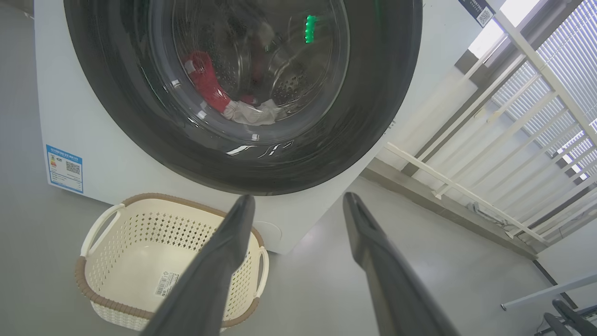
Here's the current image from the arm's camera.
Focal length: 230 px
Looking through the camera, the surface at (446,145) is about 1.65m away.
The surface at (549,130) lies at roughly 1.51m from the camera.
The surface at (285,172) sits 0.42m from the camera.
